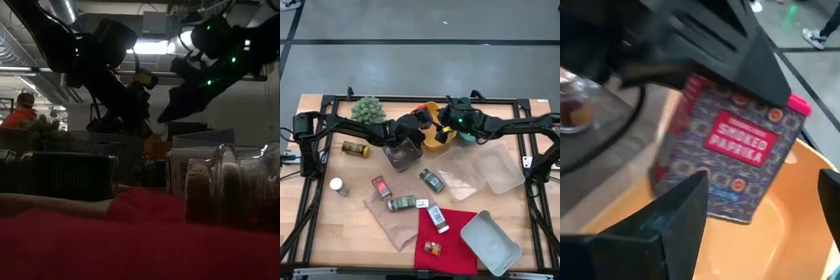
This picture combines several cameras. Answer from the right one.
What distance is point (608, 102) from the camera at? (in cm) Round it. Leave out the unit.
30
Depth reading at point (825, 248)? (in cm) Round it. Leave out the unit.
16
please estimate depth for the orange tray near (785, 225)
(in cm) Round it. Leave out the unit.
24
